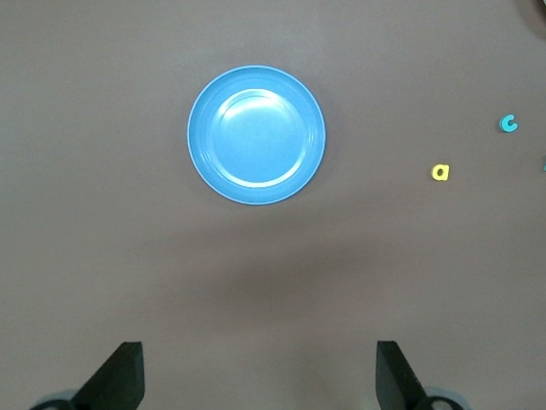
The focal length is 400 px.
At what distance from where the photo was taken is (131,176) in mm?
601

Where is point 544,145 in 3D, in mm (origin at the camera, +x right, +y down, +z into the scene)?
(422, -92, 595)

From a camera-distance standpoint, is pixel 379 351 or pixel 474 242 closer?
pixel 379 351

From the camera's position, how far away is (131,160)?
23.46 inches

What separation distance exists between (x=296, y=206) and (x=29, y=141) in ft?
1.34

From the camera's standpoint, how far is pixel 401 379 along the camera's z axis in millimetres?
120

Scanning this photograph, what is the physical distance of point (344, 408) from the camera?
68.5 cm

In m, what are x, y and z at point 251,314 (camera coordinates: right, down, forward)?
(-0.034, 0.178, 0.648)

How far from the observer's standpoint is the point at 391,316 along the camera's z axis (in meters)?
0.65

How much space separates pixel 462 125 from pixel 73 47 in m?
0.58

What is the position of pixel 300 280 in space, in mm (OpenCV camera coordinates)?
(45, 121, 636)

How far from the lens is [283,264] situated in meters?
0.63

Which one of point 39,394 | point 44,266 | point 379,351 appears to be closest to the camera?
point 379,351

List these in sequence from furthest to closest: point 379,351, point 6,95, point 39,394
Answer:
point 39,394 → point 6,95 → point 379,351

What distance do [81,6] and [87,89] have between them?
0.11m

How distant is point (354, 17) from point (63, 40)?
1.358ft

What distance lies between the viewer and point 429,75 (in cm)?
57.3

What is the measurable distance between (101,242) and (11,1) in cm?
35.9

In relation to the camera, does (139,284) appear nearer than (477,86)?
No

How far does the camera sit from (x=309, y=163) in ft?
1.91

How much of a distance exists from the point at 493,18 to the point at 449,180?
24.2 cm

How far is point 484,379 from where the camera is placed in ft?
2.22

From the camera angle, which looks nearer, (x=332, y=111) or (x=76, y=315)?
(x=332, y=111)
